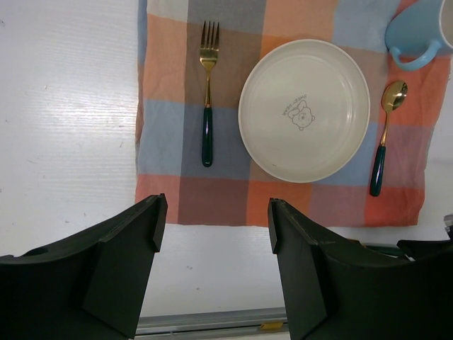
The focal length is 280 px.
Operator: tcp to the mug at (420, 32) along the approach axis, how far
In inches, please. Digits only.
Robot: 10.9
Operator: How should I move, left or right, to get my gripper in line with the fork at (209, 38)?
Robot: left
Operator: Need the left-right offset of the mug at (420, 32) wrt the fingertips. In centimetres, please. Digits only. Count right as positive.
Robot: +24.8
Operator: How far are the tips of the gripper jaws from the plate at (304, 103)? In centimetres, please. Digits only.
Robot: 30.8
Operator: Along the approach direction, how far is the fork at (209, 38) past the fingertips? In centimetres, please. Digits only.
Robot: 28.1
